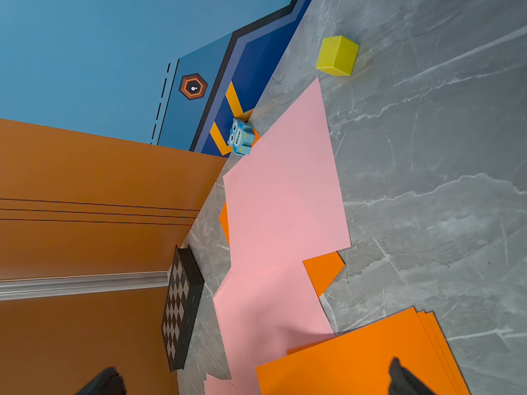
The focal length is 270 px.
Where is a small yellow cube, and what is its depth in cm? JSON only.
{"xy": [337, 55], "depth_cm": 29.1}
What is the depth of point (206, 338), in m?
0.665
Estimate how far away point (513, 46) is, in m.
0.189
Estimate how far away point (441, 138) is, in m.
0.227
